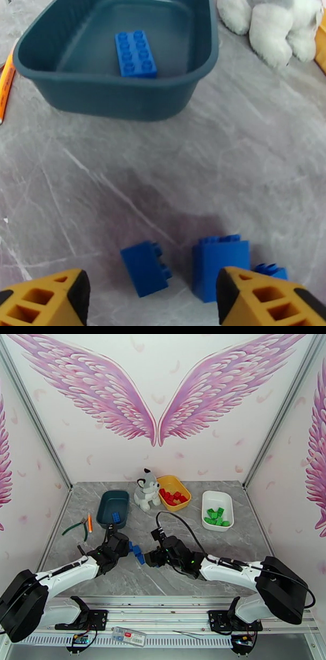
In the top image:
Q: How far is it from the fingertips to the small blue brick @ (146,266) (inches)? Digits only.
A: 1.3
